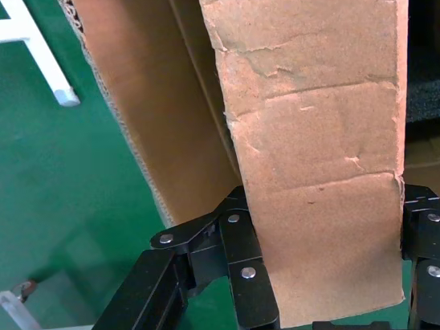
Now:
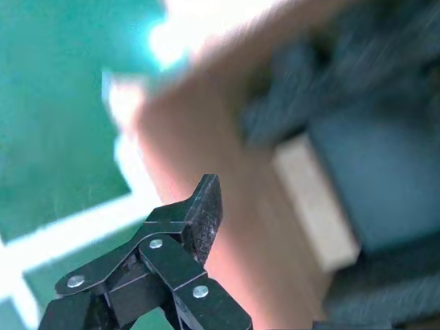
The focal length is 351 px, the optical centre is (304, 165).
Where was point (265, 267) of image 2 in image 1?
[171, 60]
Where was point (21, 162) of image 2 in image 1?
out of view
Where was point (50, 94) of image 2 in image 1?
out of view
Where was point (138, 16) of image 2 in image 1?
out of view
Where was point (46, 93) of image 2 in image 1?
out of view
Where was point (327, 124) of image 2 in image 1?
out of view
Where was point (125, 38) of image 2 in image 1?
out of view
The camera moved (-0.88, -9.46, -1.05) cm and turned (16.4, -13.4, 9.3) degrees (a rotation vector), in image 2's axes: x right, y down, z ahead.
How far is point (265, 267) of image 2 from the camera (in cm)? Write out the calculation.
Match in image 1: (171, 60)
Lens distortion: small
Corrected for the turn = (171, 60) rotated by (-16.4, 13.4, -9.3) degrees = (256, 181)
Shift in y = 181 − 267 = -86 px
Pixels from centre = 181 − 165 = 16 px
Depth = (focal length × move down − pixels from centre × move ahead) ÷ shift = (351 × (-9.46) − 16 × (-1.05)) ÷ (-86) = (-3320.46 − (-16.8)) ÷ (-86) = -3303.66 ÷ (-86) = 38.4 cm
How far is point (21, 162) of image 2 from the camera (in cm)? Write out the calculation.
Match in image 1: out of view, so can't triangulate
Depth ≈ 58.6 cm
